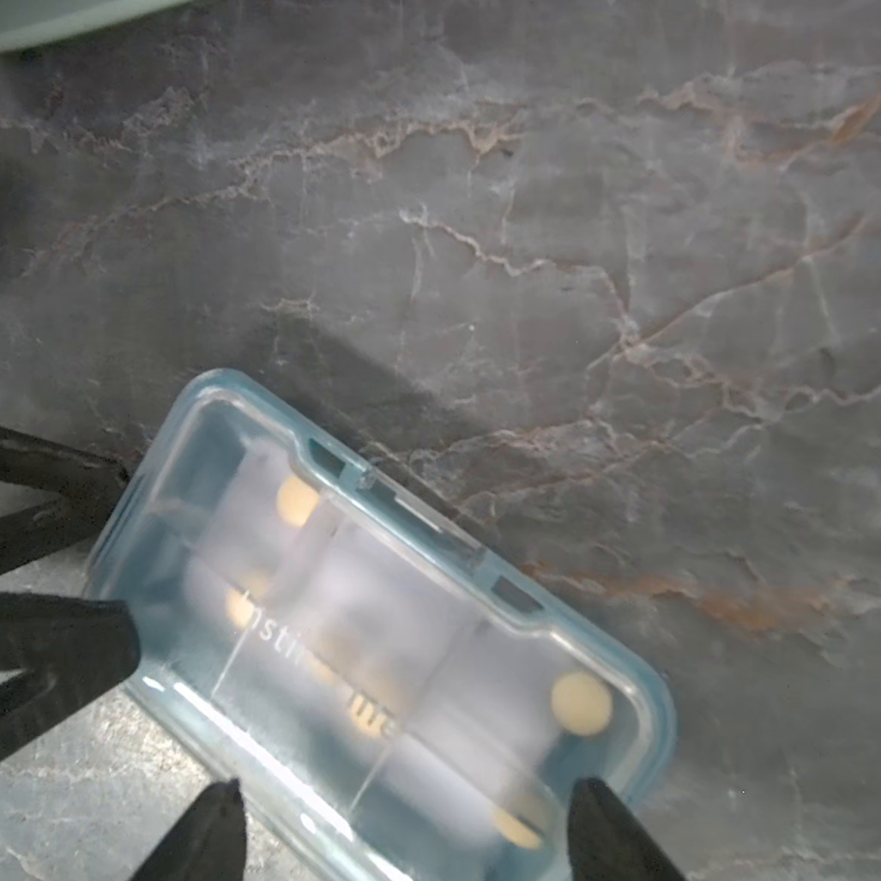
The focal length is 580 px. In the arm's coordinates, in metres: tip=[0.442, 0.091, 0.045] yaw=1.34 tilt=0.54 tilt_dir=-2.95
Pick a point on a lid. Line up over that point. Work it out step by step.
Lid: pixel (365, 669)
Spot straight below the gripper: (432, 753)
Error right in the picture ≈ -0.015 m
Error up in the picture ≈ 0.014 m
Picture right, in the arm's axes = (cos(yaw), sin(yaw)) = (cos(1.34), sin(1.34)) = (0.229, 0.973)
Picture up, in the arm's axes = (-sin(yaw), cos(yaw)) = (-0.973, 0.229)
Move = error right × picture right + error up × picture up = -0.015 × (0.229, 0.973) + 0.014 × (-0.973, 0.229) = (-0.017, -0.011) m
New position = tip + move = (0.442, 0.091) + (-0.017, -0.011) = (0.425, 0.080) m
Distance to move = √((-0.017)² + (-0.011)²) = 0.02025 m
Lined up before the move (within 0.02 m)? 0.02025 ≥ 0.02, so no
